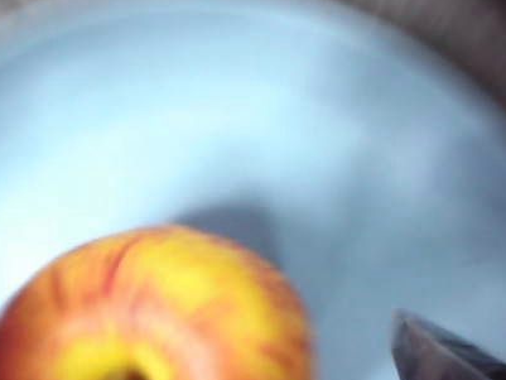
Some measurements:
Measured at the fingertips, my distance to the blue plate located at (292, 115) is 6.8 centimetres.
For the fingers to line up with the apple located at (145, 375), the hand should shift 1.0 centimetres left.
Relative to the camera, the apple located at (145, 375) sits at a depth of 9.8 centimetres.
